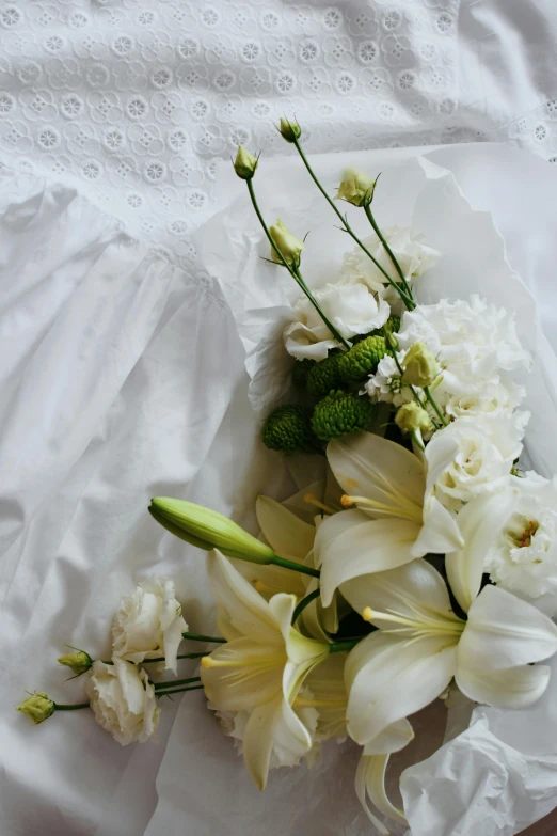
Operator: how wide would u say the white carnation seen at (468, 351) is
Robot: Something like 7.8 cm.
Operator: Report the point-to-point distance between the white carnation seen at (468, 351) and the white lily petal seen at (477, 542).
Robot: Close to 11.1 cm.
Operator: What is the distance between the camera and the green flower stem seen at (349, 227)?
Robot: About 70.1 cm.
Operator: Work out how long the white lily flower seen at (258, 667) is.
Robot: 13.1 cm.
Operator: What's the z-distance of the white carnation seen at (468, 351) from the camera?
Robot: 62.7 cm, roughly.
